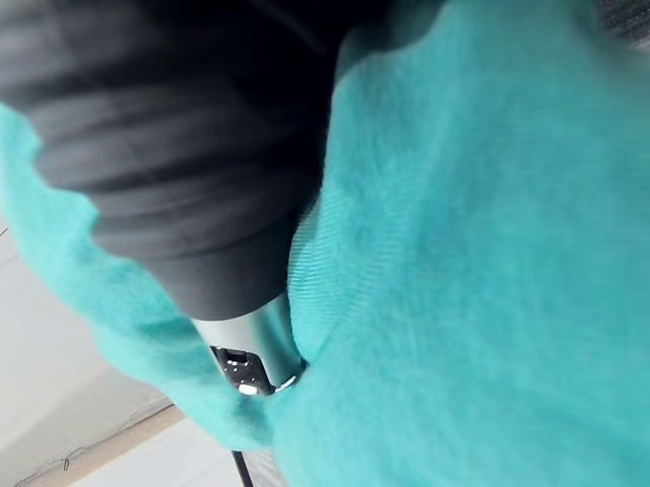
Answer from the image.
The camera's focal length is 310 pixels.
The range offset of the spot at [98, 316] beyond the spot at [100, 83] is 4.7 centimeters.
The range offset of the spot at [158, 293] beyond the spot at [426, 453] is 2.9 centimeters.
The range offset of the spot at [319, 353] beyond the spot at [192, 158] is 2.2 centimeters.
